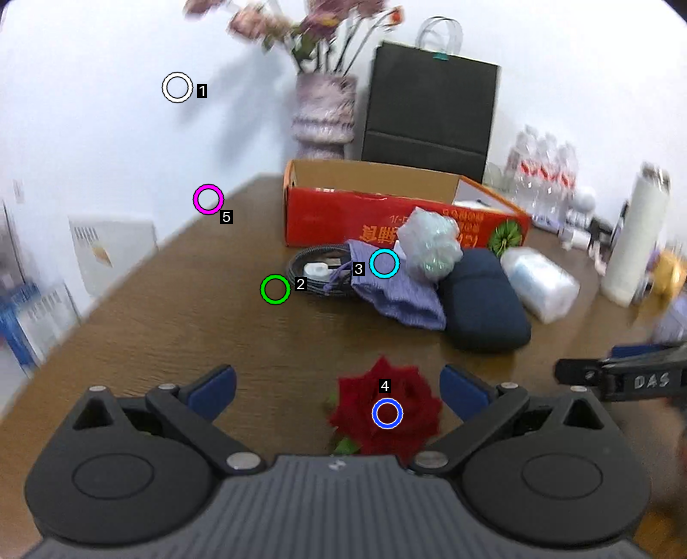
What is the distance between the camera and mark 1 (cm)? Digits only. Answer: 61.2
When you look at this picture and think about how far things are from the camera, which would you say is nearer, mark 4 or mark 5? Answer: mark 4
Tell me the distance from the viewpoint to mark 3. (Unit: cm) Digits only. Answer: 26.9
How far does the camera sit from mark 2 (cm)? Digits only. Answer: 28.1
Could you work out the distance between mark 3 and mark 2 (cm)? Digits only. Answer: 9.8
